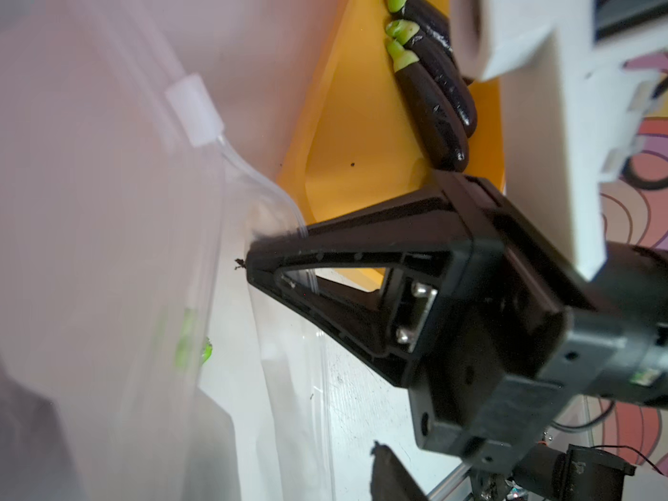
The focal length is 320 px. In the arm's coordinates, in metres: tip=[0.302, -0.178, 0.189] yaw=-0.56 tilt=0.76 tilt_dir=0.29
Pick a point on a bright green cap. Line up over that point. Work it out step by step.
Bright green cap: pixel (402, 56)
Spot straight below the gripper: (174, 371)
Gap right in the image ≈ 0.232 m
Gap up in the image ≈ 0.302 m
Image right, in the arm's axes = (cos(yaw), sin(yaw)) = (cos(-0.56), sin(-0.56)) = (0.847, -0.531)
Image up, in the arm's axes = (-sin(yaw), cos(yaw)) = (0.531, 0.847)
Move = gap right × image right + gap up × image up = 0.232 × (0.847, -0.531) + 0.302 × (0.531, 0.847) = (0.357, 0.133) m
Target = tip + move = (0.302, -0.178) + (0.357, 0.133) = (0.659, -0.045) m
Distance to move = √(0.357² + 0.133²) = 0.381 m
Lined up before moving (within 0.02 m)? 0.381 ≥ 0.02, so no
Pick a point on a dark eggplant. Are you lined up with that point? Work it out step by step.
Dark eggplant: pixel (441, 130)
Spot straight below the gripper: (174, 371)
Gap right in the image ≈ 0.279 m
Gap up in the image ≈ 0.231 m
Image right, in the arm's axes = (cos(yaw), sin(yaw)) = (cos(-0.56), sin(-0.56)) = (0.847, -0.531)
Image up, in the arm's axes = (-sin(yaw), cos(yaw)) = (0.531, 0.847)
Move = gap right × image right + gap up × image up = 0.279 × (0.847, -0.531) + 0.231 × (0.531, 0.847) = (0.359, 0.048) m
Target = tip + move = (0.302, -0.178) + (0.359, 0.048) = (0.661, -0.130) m
Distance to move = √(0.359² + 0.048²) = 0.362 m
Lined up (within 0.02 m)? 0.362 ≥ 0.02, so no
